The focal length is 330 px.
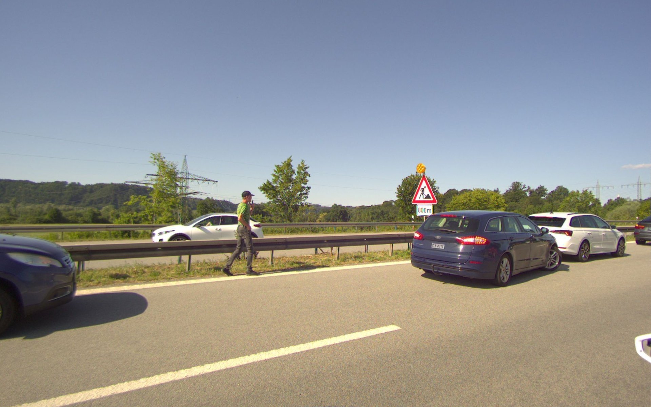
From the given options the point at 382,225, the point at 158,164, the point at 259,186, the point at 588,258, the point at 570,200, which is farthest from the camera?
the point at 570,200

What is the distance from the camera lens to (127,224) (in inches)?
706

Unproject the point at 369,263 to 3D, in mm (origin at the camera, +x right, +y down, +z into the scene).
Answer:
(1089, 1434, 8740)

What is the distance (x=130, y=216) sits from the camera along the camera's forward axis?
2092 centimetres

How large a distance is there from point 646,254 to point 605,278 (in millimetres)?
6393

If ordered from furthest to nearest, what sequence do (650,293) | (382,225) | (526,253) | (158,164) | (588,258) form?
(382,225)
(158,164)
(588,258)
(526,253)
(650,293)

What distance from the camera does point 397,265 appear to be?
8462 mm

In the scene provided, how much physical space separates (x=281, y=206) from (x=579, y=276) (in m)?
24.1

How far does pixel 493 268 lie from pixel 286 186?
2523 centimetres

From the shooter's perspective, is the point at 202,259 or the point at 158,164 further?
the point at 158,164

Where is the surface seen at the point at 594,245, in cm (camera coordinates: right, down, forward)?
(855, 120, 1073)

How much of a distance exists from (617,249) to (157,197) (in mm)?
23919

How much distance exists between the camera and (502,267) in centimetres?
675

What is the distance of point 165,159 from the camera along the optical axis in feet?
76.2

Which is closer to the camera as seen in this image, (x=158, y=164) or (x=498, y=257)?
(x=498, y=257)

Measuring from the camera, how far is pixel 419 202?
1230 cm

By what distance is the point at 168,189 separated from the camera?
22835mm

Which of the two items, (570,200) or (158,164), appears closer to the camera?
(158,164)

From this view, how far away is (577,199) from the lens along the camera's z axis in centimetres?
6283

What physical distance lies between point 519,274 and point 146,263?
9336 mm

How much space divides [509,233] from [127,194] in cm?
2238

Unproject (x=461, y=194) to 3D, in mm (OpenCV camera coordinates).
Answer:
(19377, -1593, 48506)

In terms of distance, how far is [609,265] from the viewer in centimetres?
912
